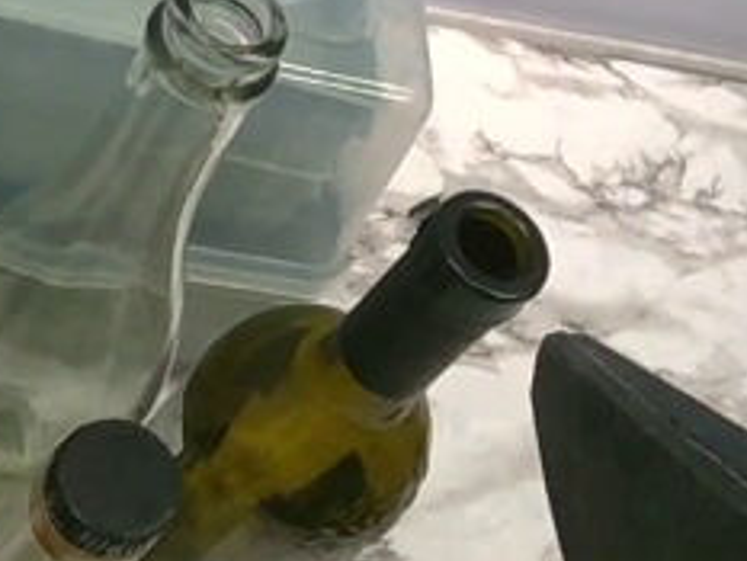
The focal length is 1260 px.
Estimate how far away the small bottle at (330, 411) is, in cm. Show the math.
Real size ≈ 6.8 cm
Edge pixels: (267, 311), (397, 517)
Apparent size = sqrt((397 - 267)^2 + (517 - 311)^2) = 244 px
Depth = focal length * real size / apparent size = 1260 * 6.8 / 244 = 35.1 cm
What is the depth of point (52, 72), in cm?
40.5
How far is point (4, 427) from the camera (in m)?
0.39
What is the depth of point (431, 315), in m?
0.29
